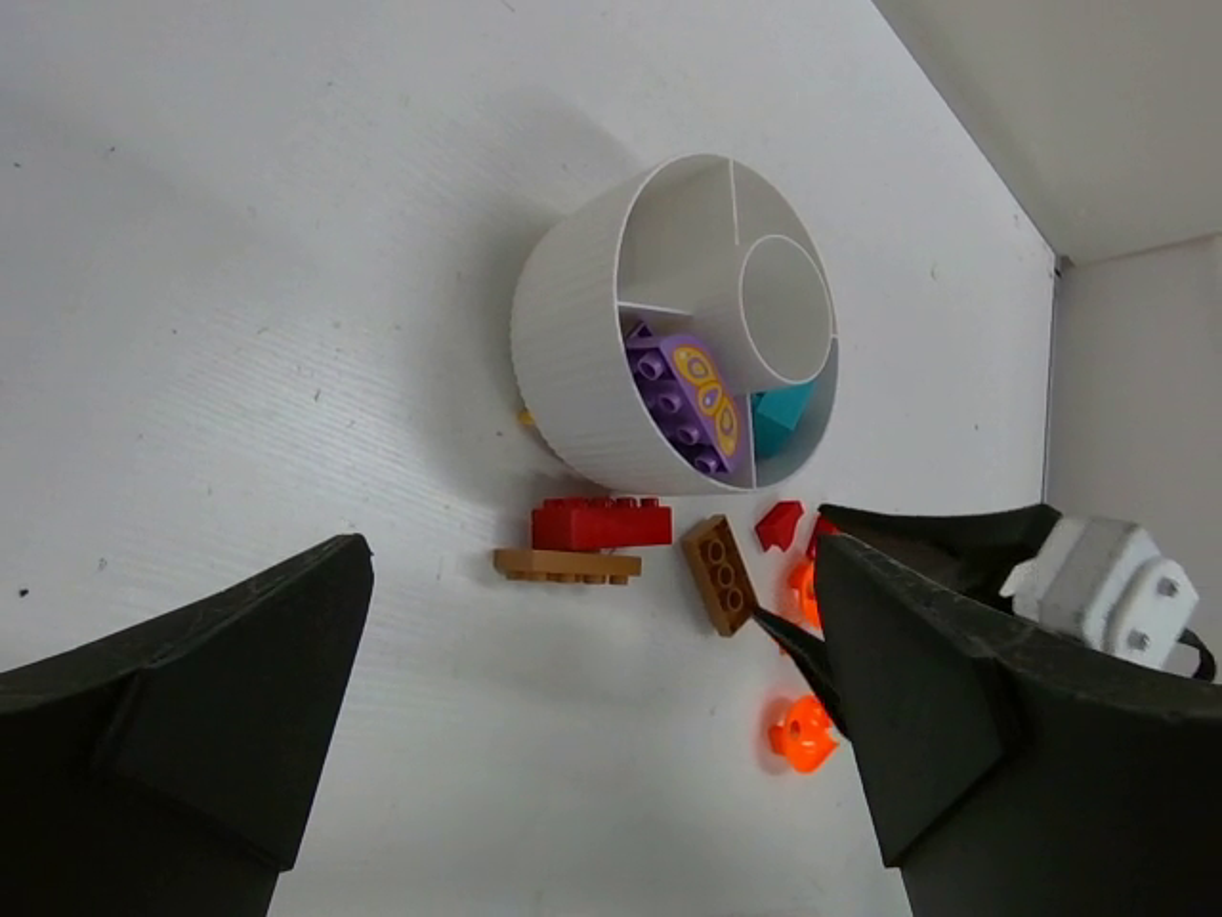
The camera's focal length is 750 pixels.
Prompt: Planning a pinch grasp on the red lego located at x=569, y=524: how wide is it, in inches? Return JSON.
Response: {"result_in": 0.9}

Prompt: How far are the red lego located at x=569, y=524 and the brown lego located at x=711, y=549 from each other, in inches? Return JSON.
Response: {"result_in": 4.6}

Prompt: Compare the red lego located at x=569, y=524 with the brown lego located at x=711, y=549: which one is closer to the camera? Return JSON.
Response: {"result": "red lego"}

